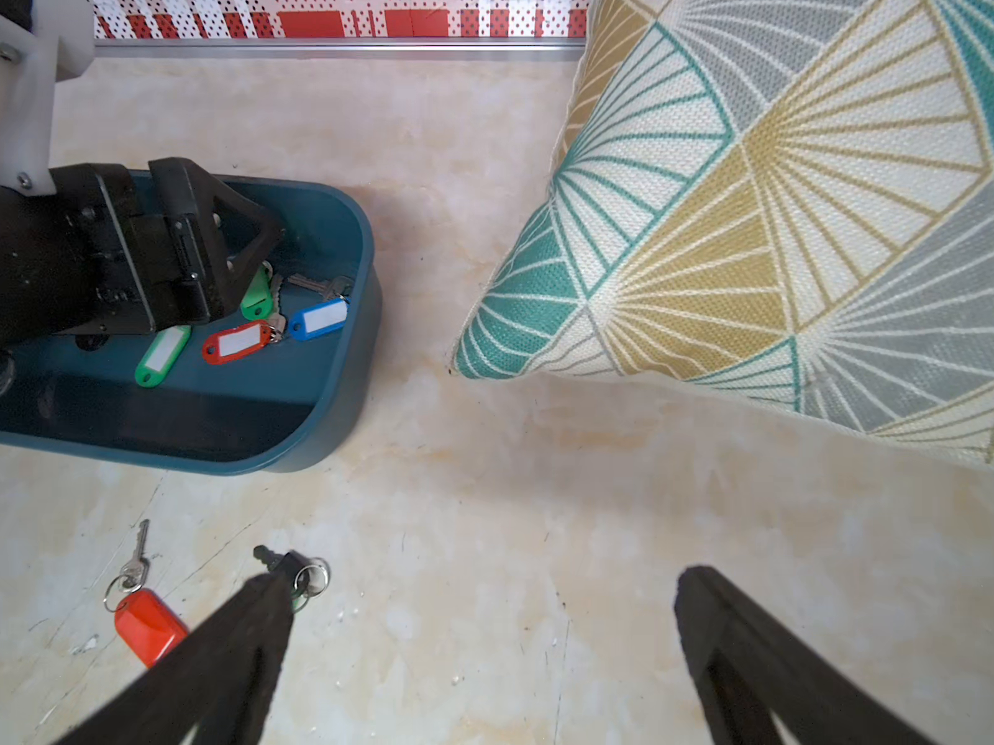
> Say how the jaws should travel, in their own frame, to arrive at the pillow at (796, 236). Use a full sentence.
Go 11.4 cm to the right, 5.9 cm up and 9.4 cm forward.
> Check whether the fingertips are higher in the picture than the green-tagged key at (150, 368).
No.
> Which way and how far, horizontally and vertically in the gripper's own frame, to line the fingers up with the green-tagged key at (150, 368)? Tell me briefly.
It's 22.6 cm to the left and 3.9 cm down.
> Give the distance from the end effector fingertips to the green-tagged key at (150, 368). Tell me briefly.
My estimate: 29.6 cm.
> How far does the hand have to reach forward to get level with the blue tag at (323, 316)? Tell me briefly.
21.1 cm forward.
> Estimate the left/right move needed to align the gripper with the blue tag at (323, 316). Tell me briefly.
From here, 11.0 cm to the left.
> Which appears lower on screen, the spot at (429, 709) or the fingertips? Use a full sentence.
The spot at (429, 709) is lower in the photo.
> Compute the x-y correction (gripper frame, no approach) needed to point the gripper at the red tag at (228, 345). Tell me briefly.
Go 17.4 cm to the left and 2.8 cm down.
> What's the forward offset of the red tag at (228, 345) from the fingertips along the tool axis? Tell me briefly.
Close to 19.8 cm.
